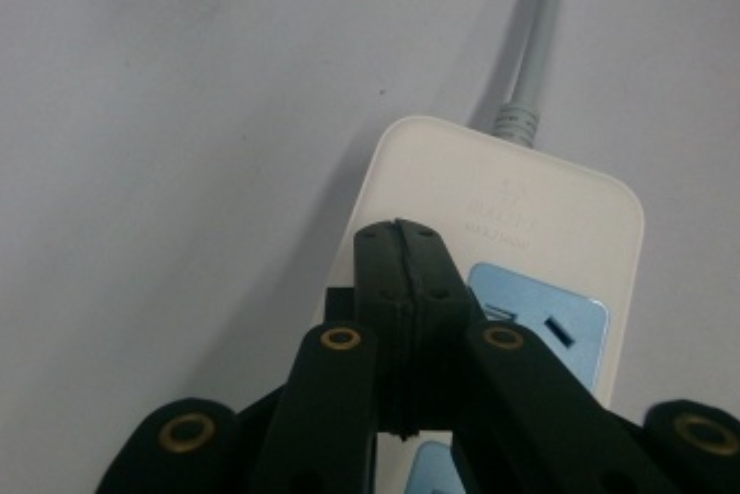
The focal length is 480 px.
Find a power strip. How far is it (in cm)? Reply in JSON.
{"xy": [532, 214], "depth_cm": 11.8}
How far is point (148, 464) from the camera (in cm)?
4.9
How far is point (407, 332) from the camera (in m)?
0.07
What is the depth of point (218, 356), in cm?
13.6
